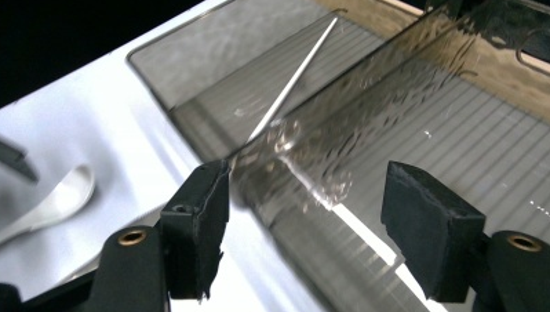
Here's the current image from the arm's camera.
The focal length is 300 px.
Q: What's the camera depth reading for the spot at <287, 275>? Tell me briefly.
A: Estimated at 214 millimetres.
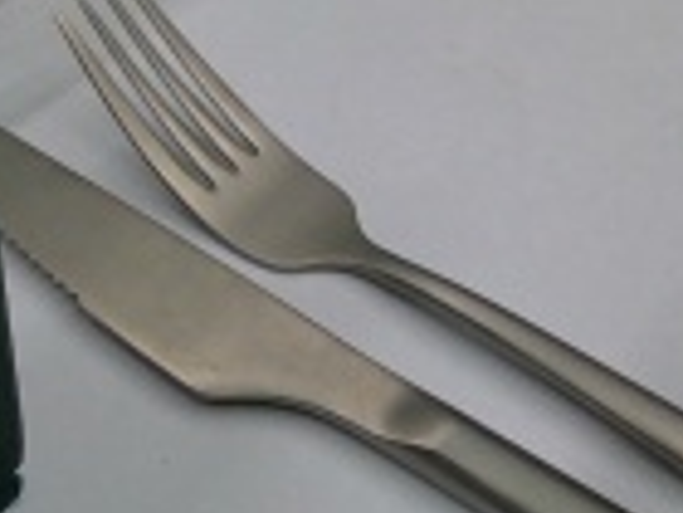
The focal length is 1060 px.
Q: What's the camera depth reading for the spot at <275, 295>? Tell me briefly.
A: Estimated at 183 millimetres.
